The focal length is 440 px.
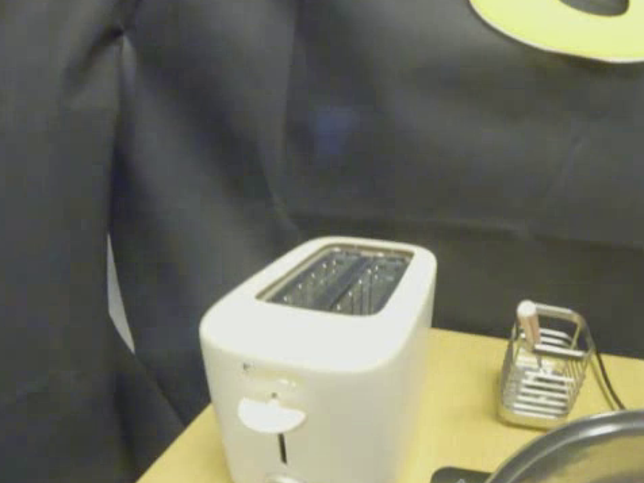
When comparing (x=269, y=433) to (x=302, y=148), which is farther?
(x=302, y=148)

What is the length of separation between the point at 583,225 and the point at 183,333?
68.0 centimetres

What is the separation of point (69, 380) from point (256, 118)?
524mm

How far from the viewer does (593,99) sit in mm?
466

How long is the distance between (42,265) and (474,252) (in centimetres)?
62.4

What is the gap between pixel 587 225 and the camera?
512mm

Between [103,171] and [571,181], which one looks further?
[103,171]

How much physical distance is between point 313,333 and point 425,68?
1.480 feet

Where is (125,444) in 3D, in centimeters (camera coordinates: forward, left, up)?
(62.6, 36.5, -37.4)

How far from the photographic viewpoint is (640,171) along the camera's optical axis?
0.47 m

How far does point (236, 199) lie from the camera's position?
656 mm

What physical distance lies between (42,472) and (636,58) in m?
1.10

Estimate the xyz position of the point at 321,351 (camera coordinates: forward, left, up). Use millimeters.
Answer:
(235, 1, -69)

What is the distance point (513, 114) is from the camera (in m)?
0.51

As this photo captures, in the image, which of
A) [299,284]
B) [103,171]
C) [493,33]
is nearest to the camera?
[299,284]

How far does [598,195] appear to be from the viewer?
49.6 cm

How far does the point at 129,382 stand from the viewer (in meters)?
0.67

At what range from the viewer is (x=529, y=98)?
49.5cm

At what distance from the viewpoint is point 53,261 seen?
0.55 meters

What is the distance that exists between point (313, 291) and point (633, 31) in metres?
0.57

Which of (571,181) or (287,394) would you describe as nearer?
(287,394)

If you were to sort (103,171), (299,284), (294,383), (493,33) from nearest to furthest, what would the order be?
(294,383) < (299,284) < (493,33) < (103,171)

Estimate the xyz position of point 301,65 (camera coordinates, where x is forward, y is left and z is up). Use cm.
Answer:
(58.0, 4.0, 29.0)
